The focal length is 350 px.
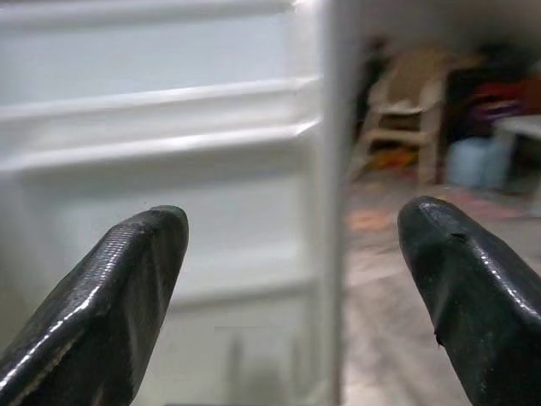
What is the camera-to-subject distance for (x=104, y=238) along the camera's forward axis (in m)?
0.076

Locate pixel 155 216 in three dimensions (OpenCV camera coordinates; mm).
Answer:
(-27, 3, 83)

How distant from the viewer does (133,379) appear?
7.0 centimetres

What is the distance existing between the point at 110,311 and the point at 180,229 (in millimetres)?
37

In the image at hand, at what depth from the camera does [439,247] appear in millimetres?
78

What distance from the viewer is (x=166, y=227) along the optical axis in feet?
0.269

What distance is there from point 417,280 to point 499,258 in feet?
0.083

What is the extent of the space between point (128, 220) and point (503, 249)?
0.268ft

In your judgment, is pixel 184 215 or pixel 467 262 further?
pixel 184 215

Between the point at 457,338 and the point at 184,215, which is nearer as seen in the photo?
the point at 457,338

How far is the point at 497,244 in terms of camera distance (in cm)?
7.1

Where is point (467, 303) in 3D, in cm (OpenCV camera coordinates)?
(4.0, 2.0, 7.0)

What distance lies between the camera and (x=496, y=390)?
65mm

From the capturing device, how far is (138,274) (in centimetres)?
6.8

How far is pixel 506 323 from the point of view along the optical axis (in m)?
0.061

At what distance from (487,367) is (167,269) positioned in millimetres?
70

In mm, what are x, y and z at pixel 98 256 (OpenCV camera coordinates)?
(-34, 11, 68)

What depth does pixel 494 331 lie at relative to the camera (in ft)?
0.207
